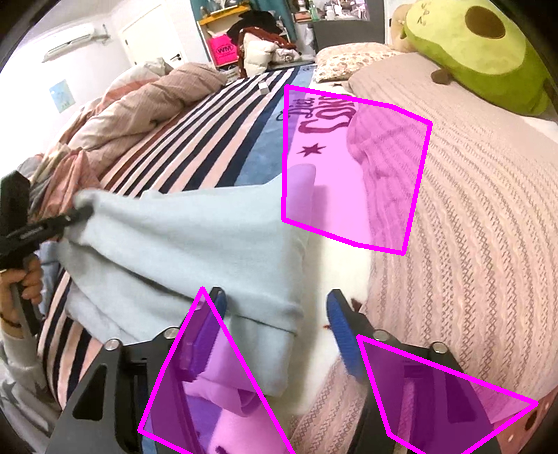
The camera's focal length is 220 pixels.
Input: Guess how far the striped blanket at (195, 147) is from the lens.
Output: 425mm
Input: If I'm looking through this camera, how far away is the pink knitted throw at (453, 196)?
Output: 91mm
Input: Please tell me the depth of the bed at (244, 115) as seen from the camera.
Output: 471mm
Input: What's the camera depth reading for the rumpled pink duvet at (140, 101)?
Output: 554mm
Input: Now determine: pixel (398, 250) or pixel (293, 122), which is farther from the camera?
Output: pixel (293, 122)
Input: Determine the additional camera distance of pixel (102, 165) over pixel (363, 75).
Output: 215mm
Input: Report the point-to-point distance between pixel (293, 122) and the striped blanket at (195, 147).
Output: 218mm
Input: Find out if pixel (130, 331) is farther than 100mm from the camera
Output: yes
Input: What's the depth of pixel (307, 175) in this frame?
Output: 198mm
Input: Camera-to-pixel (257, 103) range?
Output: 526mm
